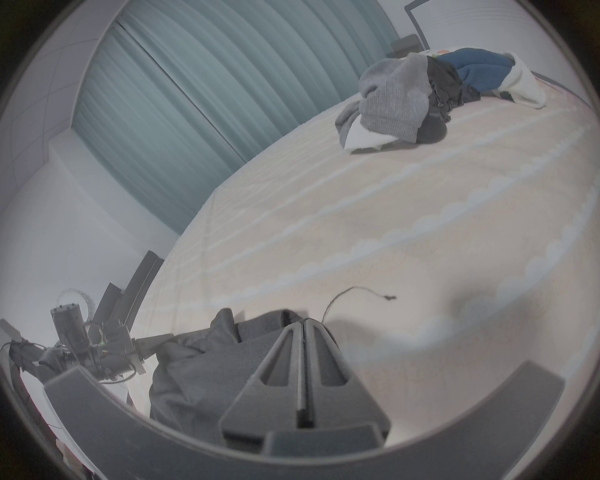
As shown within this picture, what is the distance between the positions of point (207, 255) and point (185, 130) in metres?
1.560

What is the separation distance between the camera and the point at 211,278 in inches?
10.72

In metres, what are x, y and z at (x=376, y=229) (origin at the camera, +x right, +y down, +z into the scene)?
(0.071, -0.010, 0.140)

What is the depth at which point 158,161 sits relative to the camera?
4.279 ft

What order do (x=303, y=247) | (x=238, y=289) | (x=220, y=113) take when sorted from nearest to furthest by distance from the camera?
1. (x=303, y=247)
2. (x=238, y=289)
3. (x=220, y=113)

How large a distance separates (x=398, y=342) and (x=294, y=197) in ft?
0.814

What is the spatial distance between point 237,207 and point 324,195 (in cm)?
30.2

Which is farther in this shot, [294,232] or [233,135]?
[233,135]

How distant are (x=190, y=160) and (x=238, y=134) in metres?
0.601

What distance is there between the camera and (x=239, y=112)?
108.3cm

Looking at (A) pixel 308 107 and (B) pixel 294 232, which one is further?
(A) pixel 308 107

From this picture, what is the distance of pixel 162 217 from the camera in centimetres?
186.9

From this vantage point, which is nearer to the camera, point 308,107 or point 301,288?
point 301,288

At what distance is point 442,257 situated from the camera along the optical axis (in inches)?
3.63

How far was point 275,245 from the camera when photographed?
217mm

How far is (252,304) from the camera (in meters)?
0.174

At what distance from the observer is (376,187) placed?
172 mm

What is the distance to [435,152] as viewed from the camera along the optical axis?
0.148m

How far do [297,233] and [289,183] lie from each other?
0.552 ft

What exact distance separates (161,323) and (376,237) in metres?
0.500

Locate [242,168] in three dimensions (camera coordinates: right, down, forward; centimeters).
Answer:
(-41.0, -51.9, 107.2)

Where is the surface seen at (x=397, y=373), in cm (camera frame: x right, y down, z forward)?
(5.7, 7.8, 7.0)

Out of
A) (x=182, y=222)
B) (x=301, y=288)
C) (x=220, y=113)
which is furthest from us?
(x=182, y=222)
